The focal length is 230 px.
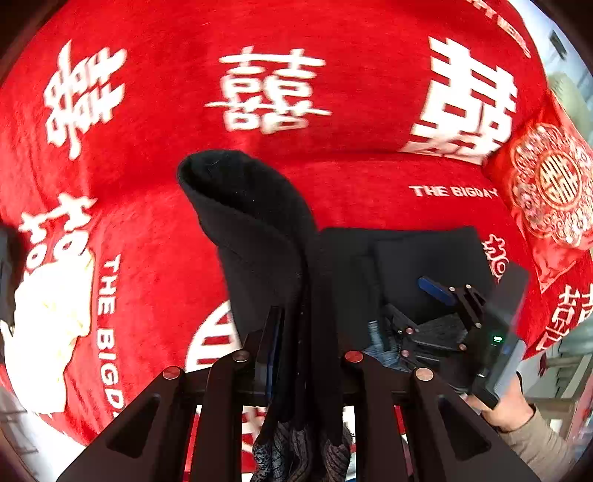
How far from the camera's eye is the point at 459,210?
379mm

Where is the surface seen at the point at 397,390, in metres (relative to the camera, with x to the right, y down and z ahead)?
(0.035, 0.049, 0.066)

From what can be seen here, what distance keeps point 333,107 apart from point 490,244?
1.319 feet

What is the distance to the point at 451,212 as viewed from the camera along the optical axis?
374 mm

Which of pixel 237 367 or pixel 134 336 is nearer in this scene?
pixel 237 367

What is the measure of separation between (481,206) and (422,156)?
0.183 metres

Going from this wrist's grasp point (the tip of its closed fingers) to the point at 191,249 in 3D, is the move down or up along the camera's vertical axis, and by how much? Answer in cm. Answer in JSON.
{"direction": "up", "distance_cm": 4.0}

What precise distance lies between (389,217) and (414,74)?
0.871 feet

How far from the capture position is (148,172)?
12.72 inches

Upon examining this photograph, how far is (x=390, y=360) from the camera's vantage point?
235 mm

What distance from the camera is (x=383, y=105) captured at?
30.4 cm

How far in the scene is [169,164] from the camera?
0.328 metres

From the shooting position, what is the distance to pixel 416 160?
0.433 m

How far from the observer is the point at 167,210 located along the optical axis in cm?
35.1

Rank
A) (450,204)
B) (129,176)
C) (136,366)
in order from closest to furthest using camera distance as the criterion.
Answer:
(136,366), (129,176), (450,204)

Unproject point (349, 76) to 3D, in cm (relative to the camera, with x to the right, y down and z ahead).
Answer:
(7.6, -26.6, 26.3)

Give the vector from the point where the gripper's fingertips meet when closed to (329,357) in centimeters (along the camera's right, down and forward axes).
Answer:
(1.2, 0.4, -5.3)

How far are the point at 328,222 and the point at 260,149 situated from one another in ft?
0.544

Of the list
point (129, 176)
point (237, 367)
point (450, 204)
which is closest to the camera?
point (237, 367)

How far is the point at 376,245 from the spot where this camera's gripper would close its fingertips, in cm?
18.7

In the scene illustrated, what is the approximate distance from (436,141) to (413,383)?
47.9 cm

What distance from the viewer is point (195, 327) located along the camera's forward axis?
0.279 metres

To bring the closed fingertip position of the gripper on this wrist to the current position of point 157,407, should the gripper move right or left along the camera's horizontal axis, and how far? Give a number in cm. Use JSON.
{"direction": "left", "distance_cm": 4.8}

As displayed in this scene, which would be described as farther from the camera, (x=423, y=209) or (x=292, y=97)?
(x=423, y=209)

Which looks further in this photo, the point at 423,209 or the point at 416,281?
the point at 423,209

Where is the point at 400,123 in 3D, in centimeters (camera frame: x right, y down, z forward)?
(18.3, -23.2, 33.4)

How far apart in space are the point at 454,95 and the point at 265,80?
358 millimetres
